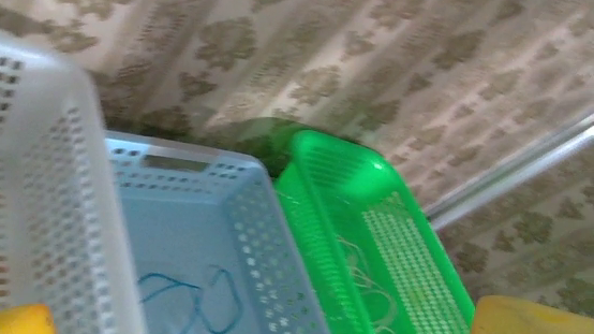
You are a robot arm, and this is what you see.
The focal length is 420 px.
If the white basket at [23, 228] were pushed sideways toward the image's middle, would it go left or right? right
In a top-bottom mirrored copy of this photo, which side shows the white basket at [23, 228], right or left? left
